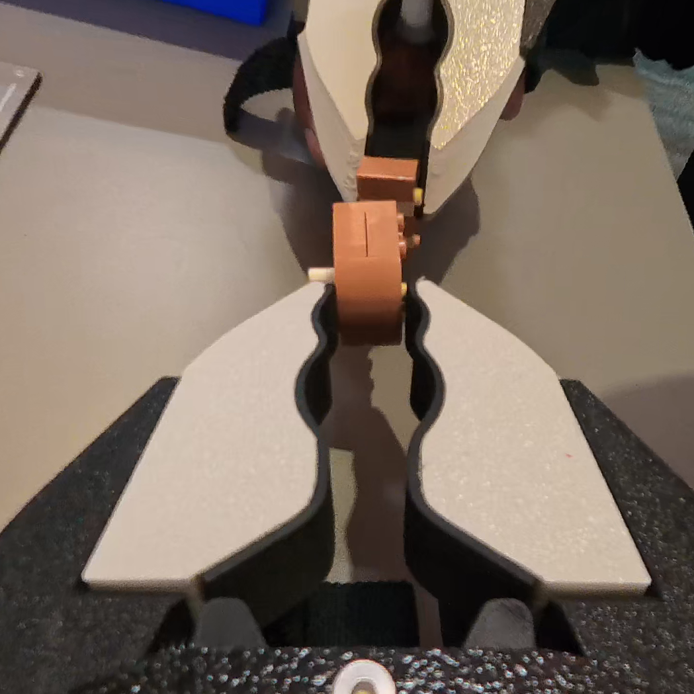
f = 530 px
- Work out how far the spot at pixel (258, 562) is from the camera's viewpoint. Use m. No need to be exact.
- Around 0.07 m.
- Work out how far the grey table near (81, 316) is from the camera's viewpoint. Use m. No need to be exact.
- Around 0.17 m.
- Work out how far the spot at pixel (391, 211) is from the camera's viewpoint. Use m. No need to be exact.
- Around 0.13 m.
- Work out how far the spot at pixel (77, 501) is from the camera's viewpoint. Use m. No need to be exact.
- Around 0.07 m.
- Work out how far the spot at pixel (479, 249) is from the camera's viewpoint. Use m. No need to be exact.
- Around 0.23 m.
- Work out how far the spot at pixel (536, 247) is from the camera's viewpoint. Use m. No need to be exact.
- Around 0.24 m.
